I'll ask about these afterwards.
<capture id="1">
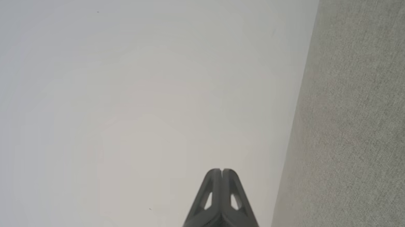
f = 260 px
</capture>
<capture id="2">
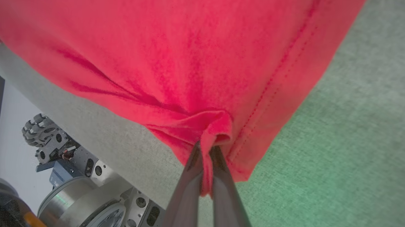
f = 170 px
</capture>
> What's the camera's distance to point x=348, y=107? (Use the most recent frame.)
around 7.4 cm
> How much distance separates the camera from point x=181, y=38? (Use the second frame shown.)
around 8.7 cm
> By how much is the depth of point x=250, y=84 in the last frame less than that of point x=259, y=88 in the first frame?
49.7 cm
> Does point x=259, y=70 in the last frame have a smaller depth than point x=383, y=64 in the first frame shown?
yep
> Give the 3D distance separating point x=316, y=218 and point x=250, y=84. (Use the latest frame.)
around 8.6 cm
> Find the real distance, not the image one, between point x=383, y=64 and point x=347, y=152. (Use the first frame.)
around 8.1 cm
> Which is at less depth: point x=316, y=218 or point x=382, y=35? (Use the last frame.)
point x=382, y=35
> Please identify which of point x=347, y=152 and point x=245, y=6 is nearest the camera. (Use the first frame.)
point x=347, y=152
